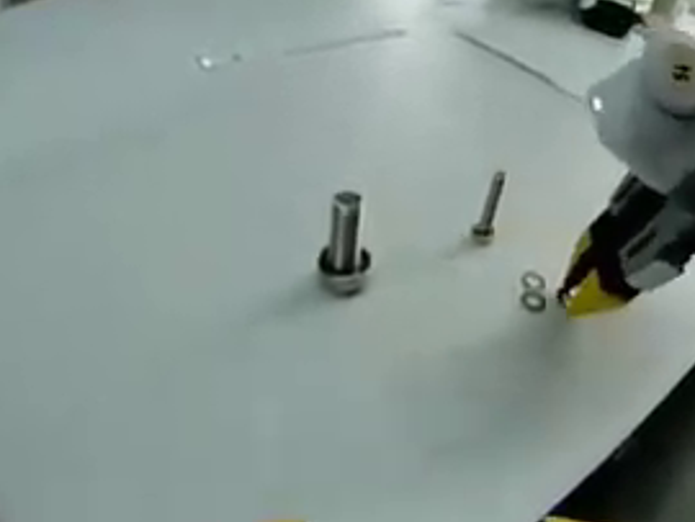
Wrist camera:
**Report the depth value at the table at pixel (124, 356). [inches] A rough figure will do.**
12 in

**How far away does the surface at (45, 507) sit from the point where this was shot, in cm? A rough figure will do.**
24 cm

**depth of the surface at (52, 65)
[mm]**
629 mm

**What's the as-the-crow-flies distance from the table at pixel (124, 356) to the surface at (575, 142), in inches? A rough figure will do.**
19 in

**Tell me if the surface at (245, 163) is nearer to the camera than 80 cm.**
yes

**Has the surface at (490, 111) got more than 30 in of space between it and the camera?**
no

